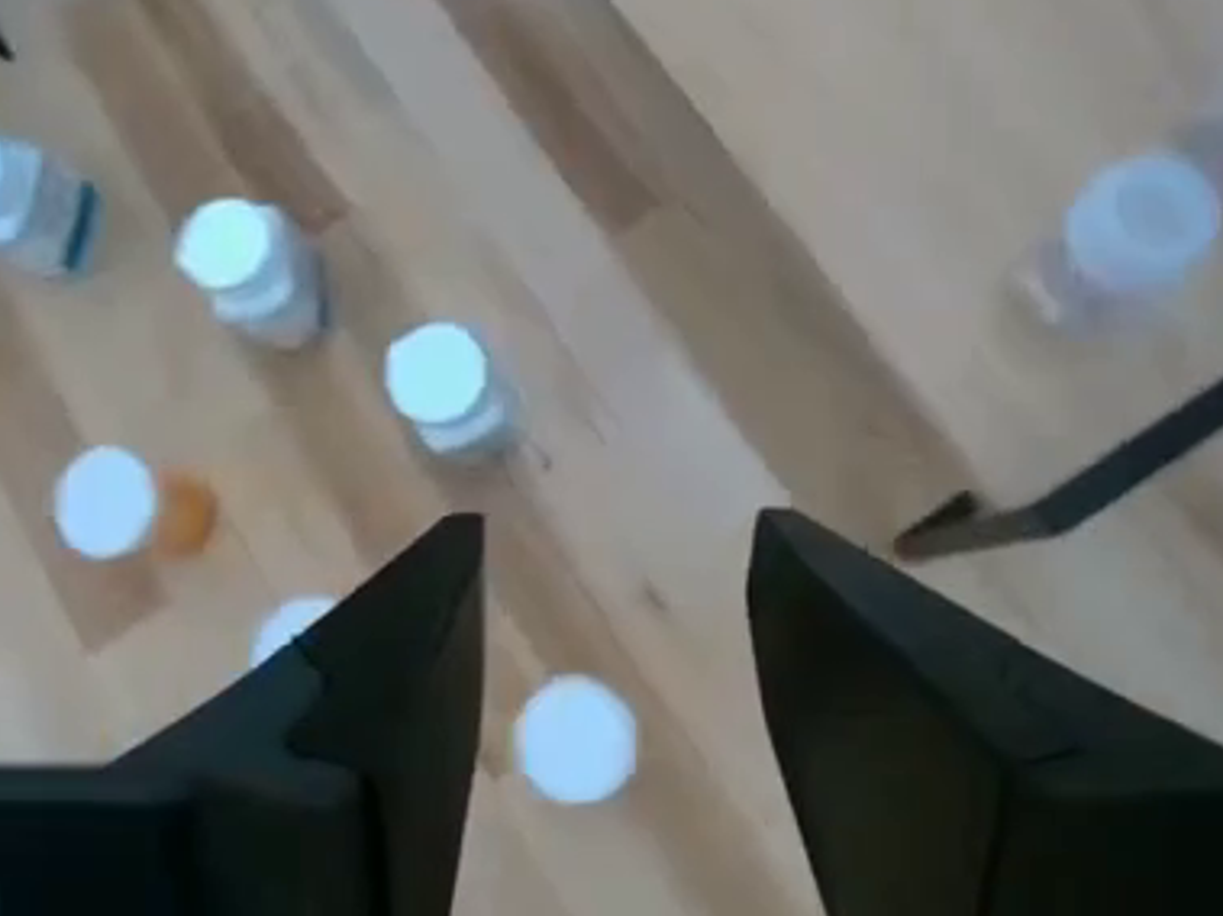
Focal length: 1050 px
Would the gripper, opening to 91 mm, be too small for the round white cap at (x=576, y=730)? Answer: No
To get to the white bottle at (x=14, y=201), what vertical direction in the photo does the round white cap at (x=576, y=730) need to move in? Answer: up
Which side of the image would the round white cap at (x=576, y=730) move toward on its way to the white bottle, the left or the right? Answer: left
